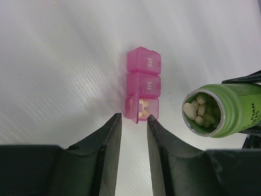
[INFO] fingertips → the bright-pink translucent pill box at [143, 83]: 5.1 centimeters
